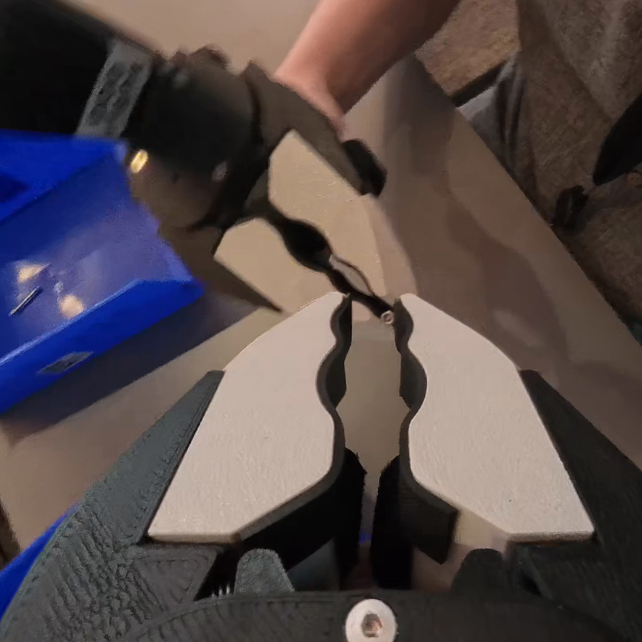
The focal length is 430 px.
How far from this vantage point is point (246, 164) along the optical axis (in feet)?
0.613

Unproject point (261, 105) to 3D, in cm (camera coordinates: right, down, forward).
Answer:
(-2.2, -8.6, 18.0)

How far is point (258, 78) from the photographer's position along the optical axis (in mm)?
179

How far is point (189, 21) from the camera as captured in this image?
46.6 centimetres

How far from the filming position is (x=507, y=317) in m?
0.345

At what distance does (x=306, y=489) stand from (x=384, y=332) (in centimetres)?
31.0

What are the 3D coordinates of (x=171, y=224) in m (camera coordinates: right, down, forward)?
(-0.063, -0.042, 0.199)

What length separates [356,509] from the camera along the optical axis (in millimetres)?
356

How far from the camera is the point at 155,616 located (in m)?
0.056

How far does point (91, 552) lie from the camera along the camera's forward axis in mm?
65

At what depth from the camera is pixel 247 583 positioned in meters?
0.058

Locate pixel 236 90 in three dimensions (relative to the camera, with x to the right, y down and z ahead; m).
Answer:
(-0.032, -0.091, 0.179)

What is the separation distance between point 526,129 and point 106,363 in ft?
1.463

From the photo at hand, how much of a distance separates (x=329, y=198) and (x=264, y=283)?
0.045 m

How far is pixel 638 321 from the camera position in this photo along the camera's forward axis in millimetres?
386
